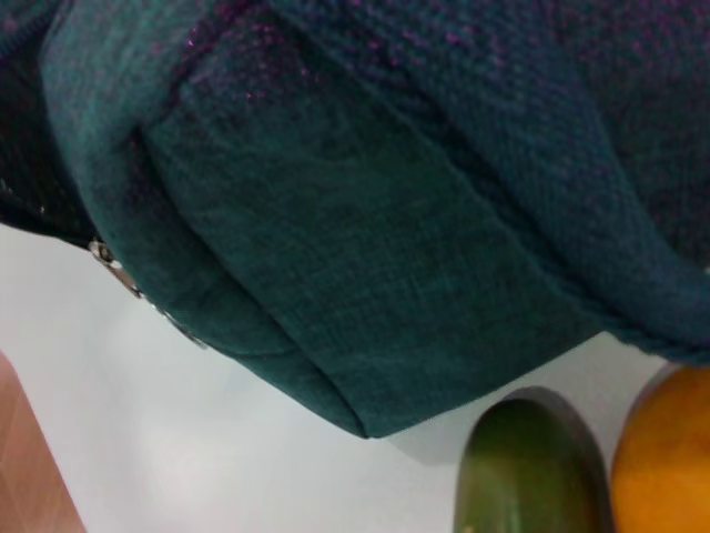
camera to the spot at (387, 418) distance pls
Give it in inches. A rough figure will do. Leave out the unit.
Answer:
8
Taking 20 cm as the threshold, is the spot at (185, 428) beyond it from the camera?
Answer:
yes
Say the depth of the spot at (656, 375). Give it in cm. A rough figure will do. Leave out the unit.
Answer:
22
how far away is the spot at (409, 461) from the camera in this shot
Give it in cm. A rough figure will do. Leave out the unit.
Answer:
24
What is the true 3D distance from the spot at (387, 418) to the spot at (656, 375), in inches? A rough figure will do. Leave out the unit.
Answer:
4
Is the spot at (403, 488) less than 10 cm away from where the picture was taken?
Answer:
no
